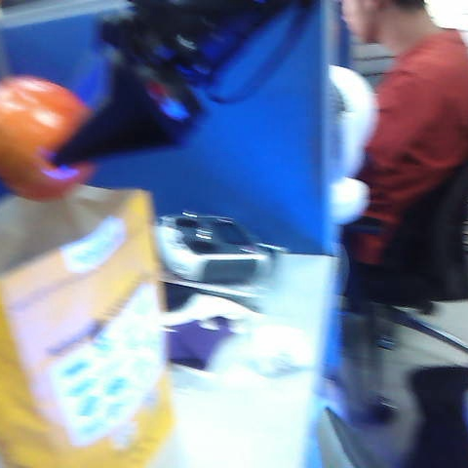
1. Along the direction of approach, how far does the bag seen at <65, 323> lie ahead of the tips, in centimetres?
roughly 17cm
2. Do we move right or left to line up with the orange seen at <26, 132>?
left
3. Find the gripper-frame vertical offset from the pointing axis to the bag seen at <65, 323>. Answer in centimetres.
12cm down
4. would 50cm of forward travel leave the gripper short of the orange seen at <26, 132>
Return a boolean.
false
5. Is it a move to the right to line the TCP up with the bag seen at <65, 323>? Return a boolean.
false
